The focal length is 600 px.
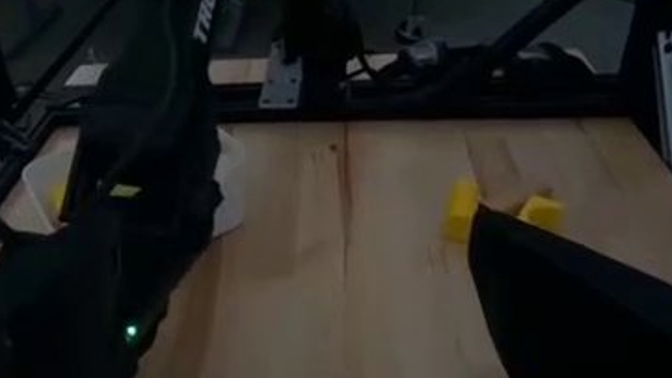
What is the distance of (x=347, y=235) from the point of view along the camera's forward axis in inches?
23.87

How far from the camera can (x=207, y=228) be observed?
1.250 feet

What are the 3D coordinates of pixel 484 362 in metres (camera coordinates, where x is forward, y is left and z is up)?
(0.493, -0.111, -0.131)

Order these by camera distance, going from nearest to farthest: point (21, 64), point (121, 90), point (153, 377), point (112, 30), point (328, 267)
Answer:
point (121, 90) < point (153, 377) < point (328, 267) < point (21, 64) < point (112, 30)

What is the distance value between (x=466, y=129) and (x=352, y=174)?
0.16m

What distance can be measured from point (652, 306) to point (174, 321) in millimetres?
488

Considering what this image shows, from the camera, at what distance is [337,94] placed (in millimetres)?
778

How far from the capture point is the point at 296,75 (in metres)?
0.81

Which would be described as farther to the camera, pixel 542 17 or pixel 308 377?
pixel 542 17

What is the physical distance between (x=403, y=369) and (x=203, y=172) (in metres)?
0.24

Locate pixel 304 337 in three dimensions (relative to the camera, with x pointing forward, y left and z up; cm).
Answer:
(50.8, 2.8, -12.2)

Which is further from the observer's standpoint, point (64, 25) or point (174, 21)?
point (64, 25)

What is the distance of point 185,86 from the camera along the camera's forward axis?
1.080 ft

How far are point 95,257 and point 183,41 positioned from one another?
0.897ft

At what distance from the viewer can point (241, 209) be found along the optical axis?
1.986 feet

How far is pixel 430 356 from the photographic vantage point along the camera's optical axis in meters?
0.50

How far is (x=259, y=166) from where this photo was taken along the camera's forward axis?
69.6cm

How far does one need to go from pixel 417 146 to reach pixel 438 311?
0.25 meters

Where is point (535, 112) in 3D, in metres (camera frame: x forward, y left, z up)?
(0.765, -0.237, 0.094)

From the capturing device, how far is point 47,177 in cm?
57.1

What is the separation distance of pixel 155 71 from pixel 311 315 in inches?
10.81

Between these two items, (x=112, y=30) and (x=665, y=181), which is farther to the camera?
(x=112, y=30)

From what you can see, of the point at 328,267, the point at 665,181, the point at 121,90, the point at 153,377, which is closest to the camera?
the point at 121,90
